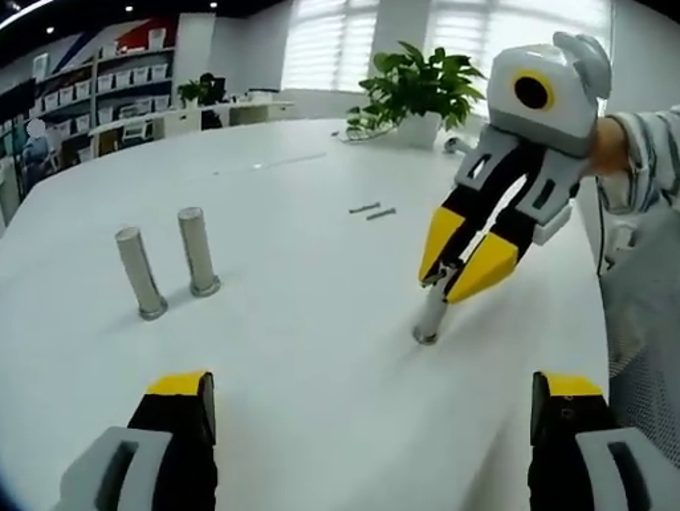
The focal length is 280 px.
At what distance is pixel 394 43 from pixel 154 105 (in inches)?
155.47

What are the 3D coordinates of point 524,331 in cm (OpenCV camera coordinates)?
(14.9, 6.3, 18.8)

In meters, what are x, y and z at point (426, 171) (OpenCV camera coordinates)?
(0.184, -0.182, 0.569)

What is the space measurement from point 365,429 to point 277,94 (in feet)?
14.625

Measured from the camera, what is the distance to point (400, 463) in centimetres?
10.8

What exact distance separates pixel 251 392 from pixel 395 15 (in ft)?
10.826

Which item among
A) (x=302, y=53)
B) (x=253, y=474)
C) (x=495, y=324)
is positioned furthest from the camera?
(x=302, y=53)

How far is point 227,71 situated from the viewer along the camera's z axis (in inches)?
163.80

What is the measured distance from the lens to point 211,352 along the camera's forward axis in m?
0.157

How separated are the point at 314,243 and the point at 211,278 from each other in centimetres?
11.0

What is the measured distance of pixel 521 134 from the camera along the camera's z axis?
5.94 inches

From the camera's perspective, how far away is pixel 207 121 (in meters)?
3.176

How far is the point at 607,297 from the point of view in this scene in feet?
0.761

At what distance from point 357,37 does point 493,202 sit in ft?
11.457

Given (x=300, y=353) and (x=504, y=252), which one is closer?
(x=504, y=252)

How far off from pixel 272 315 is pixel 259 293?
2.6 cm

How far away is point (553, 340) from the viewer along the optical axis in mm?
177

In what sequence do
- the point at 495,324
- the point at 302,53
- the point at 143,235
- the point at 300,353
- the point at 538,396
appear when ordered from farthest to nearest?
the point at 302,53
the point at 143,235
the point at 495,324
the point at 300,353
the point at 538,396

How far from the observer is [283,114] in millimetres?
3015

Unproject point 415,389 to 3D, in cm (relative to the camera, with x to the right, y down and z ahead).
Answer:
(4.3, 7.9, 14.7)

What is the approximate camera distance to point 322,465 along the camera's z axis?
0.107 metres

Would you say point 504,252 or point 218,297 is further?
point 218,297

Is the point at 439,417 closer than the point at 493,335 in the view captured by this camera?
Yes
